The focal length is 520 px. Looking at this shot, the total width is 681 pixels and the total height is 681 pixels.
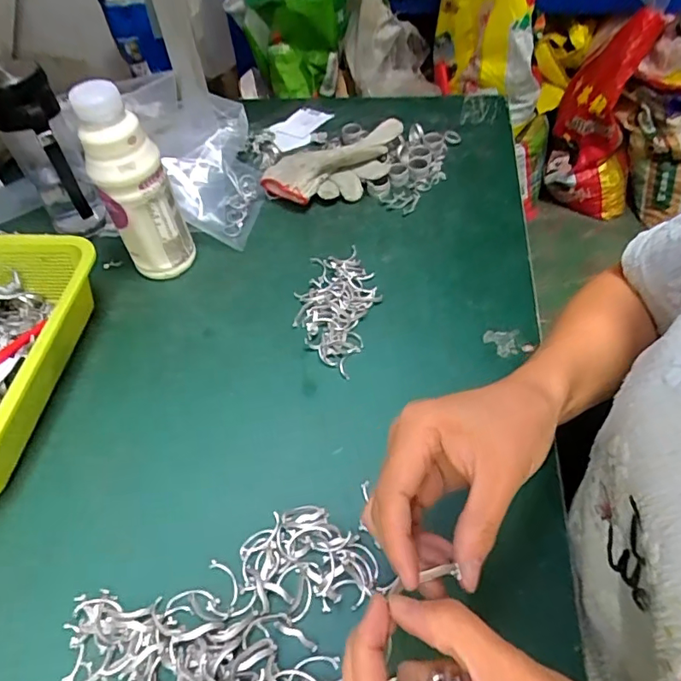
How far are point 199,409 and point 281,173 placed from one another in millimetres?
313

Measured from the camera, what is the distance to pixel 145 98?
688 millimetres

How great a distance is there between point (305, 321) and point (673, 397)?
13.34 inches

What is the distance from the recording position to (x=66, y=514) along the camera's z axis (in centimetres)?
41.2

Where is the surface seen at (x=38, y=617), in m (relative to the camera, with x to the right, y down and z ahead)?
(-0.209, 0.192, 0.363)

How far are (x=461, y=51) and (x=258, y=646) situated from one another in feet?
5.11

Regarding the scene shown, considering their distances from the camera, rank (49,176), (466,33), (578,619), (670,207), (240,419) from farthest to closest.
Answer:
(670,207) → (466,33) → (49,176) → (240,419) → (578,619)

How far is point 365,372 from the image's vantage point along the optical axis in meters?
0.48

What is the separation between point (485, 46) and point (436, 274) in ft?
3.77

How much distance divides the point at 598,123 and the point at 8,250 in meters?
1.49

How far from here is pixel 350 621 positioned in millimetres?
346

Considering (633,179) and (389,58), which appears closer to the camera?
(389,58)

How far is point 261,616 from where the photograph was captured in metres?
0.35

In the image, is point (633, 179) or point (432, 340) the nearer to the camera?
point (432, 340)

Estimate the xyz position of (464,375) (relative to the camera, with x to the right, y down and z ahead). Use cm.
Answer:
(11.3, 3.2, 47.1)

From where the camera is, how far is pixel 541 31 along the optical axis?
4.764 ft

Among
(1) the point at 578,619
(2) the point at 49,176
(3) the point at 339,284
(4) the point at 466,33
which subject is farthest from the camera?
(4) the point at 466,33

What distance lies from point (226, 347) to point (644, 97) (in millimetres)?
1559

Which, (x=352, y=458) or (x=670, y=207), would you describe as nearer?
(x=352, y=458)

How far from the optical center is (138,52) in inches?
74.92

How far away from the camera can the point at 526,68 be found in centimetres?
136.9

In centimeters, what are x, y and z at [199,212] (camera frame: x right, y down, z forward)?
(-16.7, -15.2, 61.9)

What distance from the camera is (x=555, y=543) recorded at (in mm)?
370
